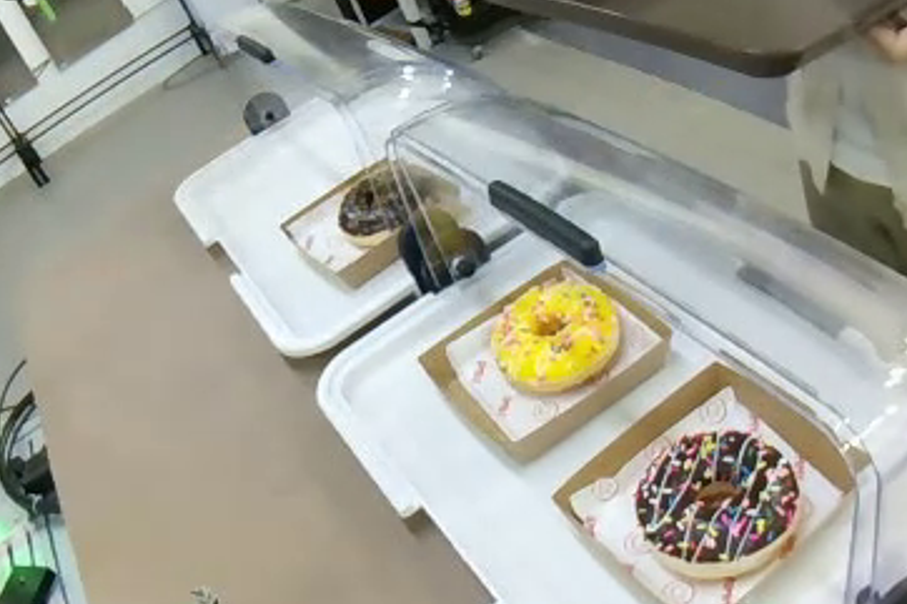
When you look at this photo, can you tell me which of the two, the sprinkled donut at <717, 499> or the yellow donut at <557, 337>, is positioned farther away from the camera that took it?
It would be the yellow donut.
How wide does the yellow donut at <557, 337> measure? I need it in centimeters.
Best guess: 9.1 centimeters.
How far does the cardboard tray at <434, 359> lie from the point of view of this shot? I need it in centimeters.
That's 67.2 centimeters.
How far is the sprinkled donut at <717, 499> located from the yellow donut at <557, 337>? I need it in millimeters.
189 millimeters
